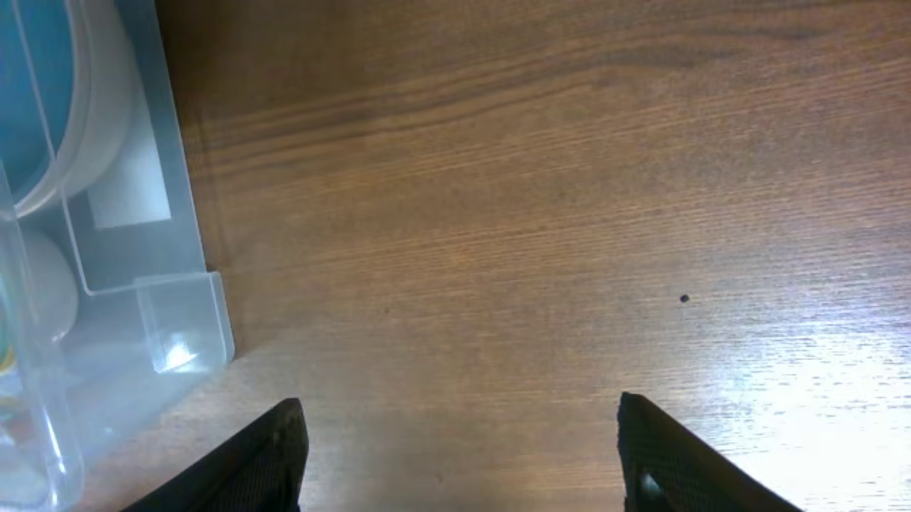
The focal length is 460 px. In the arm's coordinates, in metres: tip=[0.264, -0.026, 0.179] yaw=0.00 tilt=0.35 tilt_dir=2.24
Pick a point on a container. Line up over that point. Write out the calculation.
Container: at (116, 327)
Spot straight below the gripper: (523, 266)
Gap right in the picture ≈ -0.305 m
Gap up in the picture ≈ -0.062 m
Picture right, in the arm's axes = (cos(yaw), sin(yaw)) = (cos(0.00), sin(0.00)) = (1.000, 0.000)
Picture up, in the arm's axes = (-sin(yaw), cos(yaw)) = (0.000, 1.000)
Move = gap right × picture right + gap up × picture up = -0.305 × (1.000, 0.000) + (-0.062) × (0.000, 1.000) = (-0.305, -0.062) m
Goal = tip + move = (0.264, -0.026) + (-0.305, -0.062) = (-0.041, -0.088) m
Length of the move = √((-0.305)² + (-0.062)²) = 0.311 m
Lined up already (within 0.02 m)? 0.311 ≥ 0.02, so no
